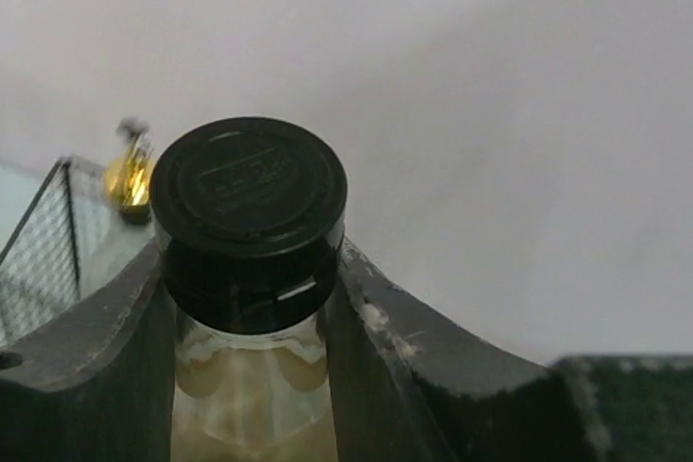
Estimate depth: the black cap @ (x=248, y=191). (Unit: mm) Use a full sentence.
From the lens, the black cap @ (x=248, y=191) is about 102 millimetres away.
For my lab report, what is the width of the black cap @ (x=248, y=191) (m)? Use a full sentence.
The breadth of the black cap @ (x=248, y=191) is about 0.030 metres.
